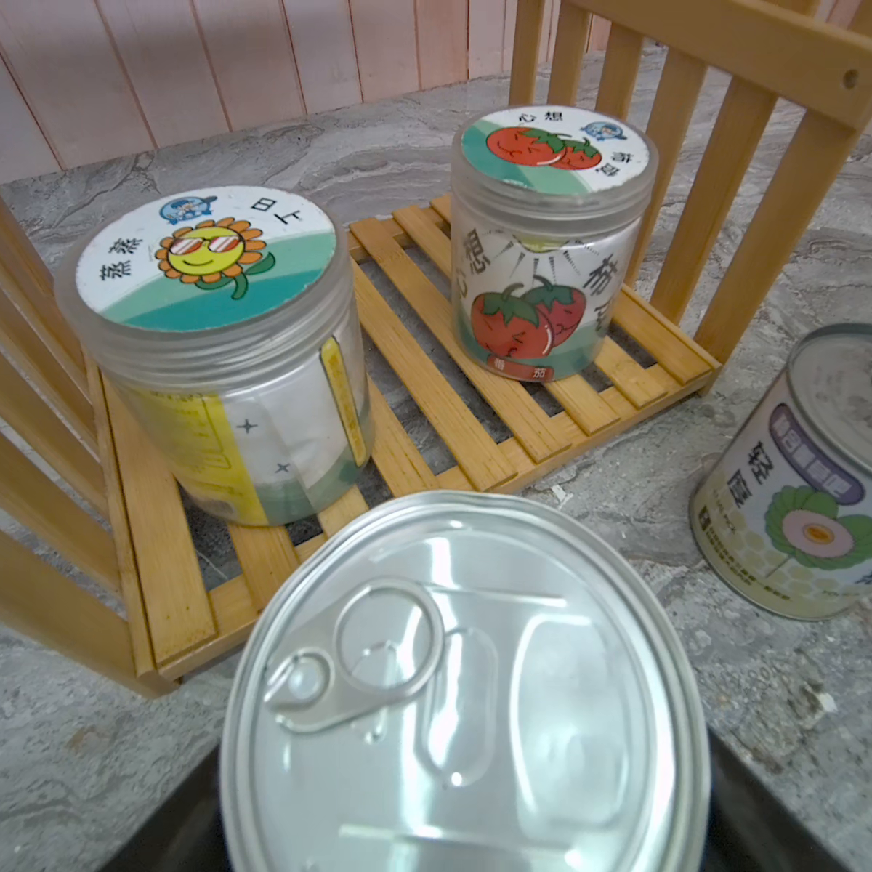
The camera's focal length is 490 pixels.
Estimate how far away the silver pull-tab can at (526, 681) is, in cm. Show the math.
Physical size ≈ 7.5 cm
Edges: (236, 681), (694, 681)
Size in pixels = 694 - 236 = 458 px
Depth = focal length * physical size / size in pixels = 490 * 7.5 / 458 = 8.0 cm
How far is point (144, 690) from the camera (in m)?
0.165
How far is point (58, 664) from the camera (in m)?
0.178
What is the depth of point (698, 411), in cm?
25.9
